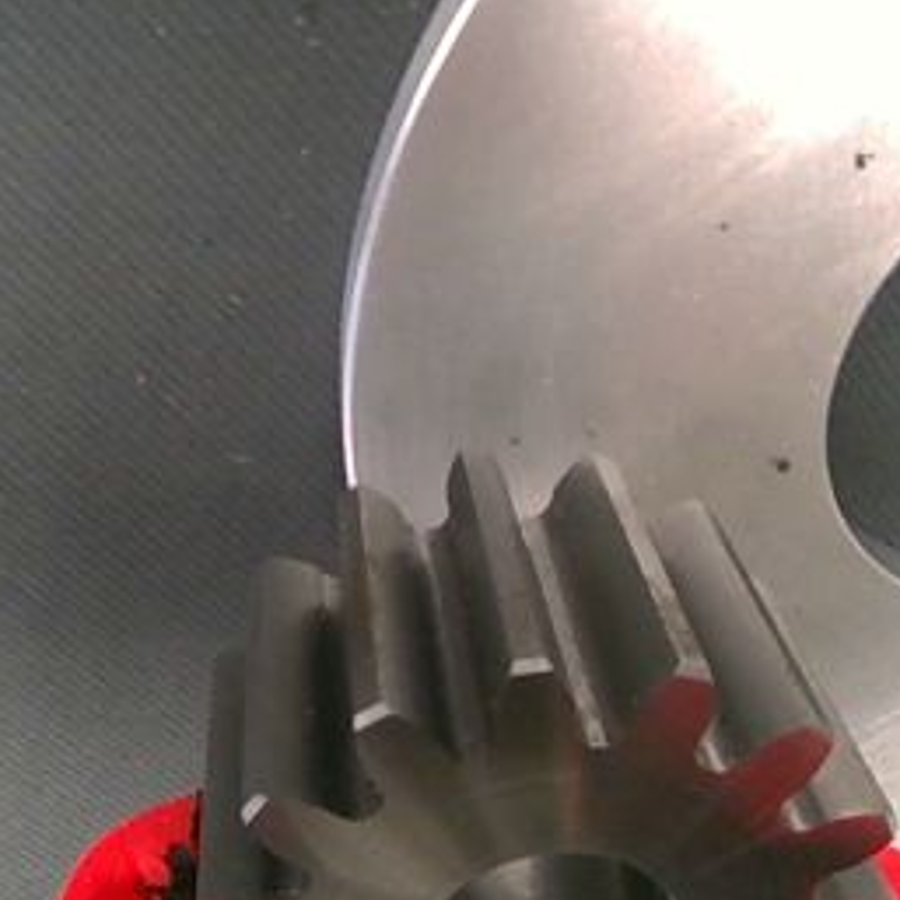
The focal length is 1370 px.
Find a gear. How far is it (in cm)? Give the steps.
Position in the image: (541, 831)
Opposite edges: (204, 812), (884, 812)
Apparent span = 884 - 204 = 680 px
Real span: about 3.9 cm
Distance = focal length * real span / apparent span = 1370 * 3.9 / 680 = 7.9 cm
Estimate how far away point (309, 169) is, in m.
0.113
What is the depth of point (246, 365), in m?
0.122
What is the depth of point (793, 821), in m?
0.076
